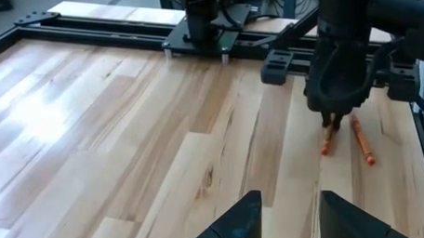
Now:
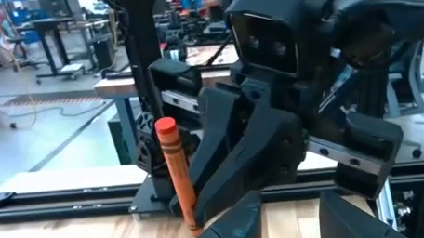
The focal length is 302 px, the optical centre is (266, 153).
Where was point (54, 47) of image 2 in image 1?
out of view
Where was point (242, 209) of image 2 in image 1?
on the gripper
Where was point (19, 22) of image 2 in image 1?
out of view
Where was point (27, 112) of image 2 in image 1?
out of view
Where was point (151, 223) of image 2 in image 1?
[181, 62]
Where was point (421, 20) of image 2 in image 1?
moved
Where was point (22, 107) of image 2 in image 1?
out of view
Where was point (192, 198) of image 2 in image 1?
moved
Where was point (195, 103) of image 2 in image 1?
out of view
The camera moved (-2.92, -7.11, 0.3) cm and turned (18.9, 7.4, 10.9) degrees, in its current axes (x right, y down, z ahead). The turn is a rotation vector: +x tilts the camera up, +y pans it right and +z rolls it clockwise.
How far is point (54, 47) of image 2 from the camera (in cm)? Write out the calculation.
In image 1: out of view, so can't triangulate
Estimated depth: about 498.1 cm
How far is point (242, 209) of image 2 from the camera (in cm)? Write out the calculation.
In image 1: it moves with the camera, so can't triangulate
Estimated depth: about 8.8 cm
